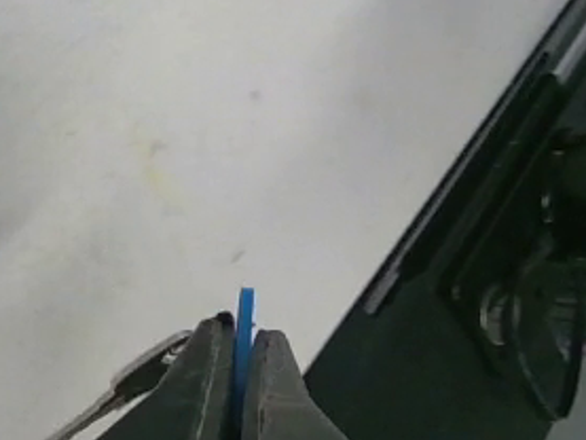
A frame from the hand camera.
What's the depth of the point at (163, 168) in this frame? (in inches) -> 10.6 in.
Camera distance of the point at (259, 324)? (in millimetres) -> 299 mm.
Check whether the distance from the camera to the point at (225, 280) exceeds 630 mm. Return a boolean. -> False
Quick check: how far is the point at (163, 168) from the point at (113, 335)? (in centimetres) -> 5.6 cm.
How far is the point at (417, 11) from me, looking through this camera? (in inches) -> 14.0 in.
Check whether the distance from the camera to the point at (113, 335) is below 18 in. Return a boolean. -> True
